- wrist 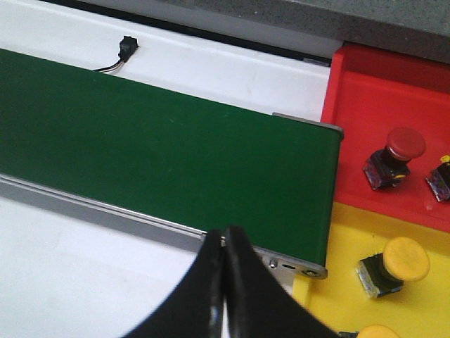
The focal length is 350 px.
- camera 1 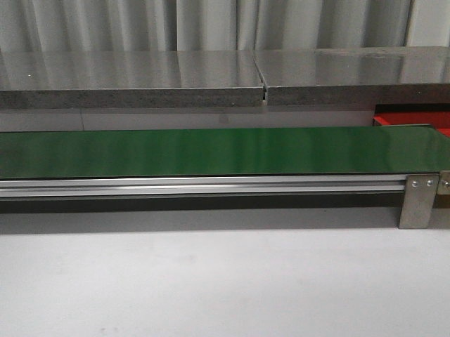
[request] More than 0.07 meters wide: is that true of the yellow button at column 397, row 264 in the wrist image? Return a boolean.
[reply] false
